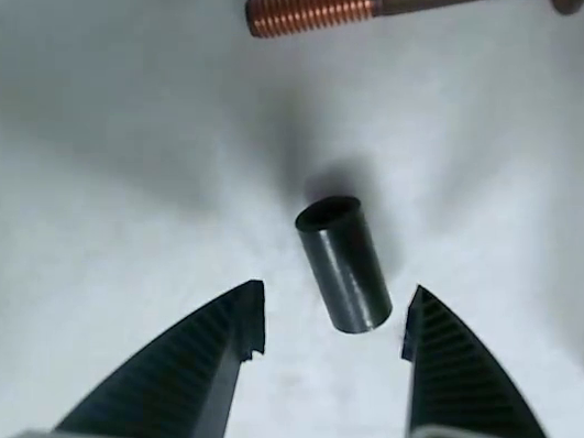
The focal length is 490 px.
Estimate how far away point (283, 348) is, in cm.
15.5
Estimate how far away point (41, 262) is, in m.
0.145
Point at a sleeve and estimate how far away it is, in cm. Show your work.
Position in the image: (343, 264)
Opposite edges: (322, 200), (371, 329)
Size in pixels = sqrt((371 - 322)**2 + (329 - 200)**2) = 138 px
Actual size ~ 3.7 cm
Distance = focal length * actual size / size in pixels = 490 * 3.7 / 138 = 13.1 cm
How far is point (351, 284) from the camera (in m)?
0.128
